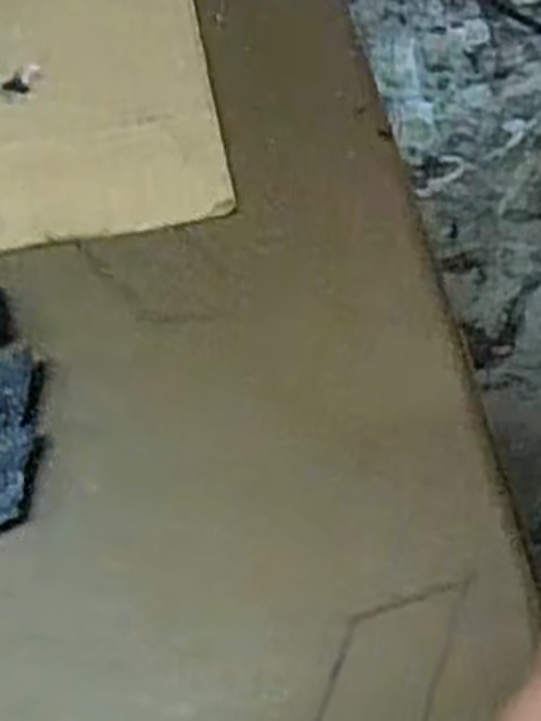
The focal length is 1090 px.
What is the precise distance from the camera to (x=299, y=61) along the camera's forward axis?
426 millimetres

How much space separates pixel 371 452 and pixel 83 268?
0.12m

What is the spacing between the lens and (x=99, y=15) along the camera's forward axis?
456 millimetres

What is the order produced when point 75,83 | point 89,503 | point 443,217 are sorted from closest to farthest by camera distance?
1. point 89,503
2. point 75,83
3. point 443,217

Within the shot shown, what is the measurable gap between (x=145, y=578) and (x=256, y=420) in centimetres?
6.0

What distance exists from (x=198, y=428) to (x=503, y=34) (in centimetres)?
28.8

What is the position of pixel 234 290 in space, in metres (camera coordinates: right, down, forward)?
(-0.012, -0.024, 0.371)

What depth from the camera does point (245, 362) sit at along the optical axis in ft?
1.16

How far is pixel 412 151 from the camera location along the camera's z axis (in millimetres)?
592

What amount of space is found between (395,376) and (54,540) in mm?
113

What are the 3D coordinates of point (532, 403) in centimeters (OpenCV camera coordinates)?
(20.1, 3.3, 82.1)

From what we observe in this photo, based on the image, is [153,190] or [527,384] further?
[527,384]

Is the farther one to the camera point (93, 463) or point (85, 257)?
point (85, 257)

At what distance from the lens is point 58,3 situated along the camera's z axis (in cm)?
45.8

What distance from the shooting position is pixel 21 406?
34.2cm

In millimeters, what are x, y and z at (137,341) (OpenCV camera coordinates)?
(-43, -6, 363)

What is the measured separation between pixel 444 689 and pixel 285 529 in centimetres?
6.5

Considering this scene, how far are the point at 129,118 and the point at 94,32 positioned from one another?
5.4 centimetres

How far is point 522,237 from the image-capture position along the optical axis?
0.66 m

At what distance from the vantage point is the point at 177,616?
1.007 feet

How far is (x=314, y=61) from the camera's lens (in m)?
0.42

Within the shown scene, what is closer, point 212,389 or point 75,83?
point 212,389

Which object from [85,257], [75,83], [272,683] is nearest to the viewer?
[272,683]
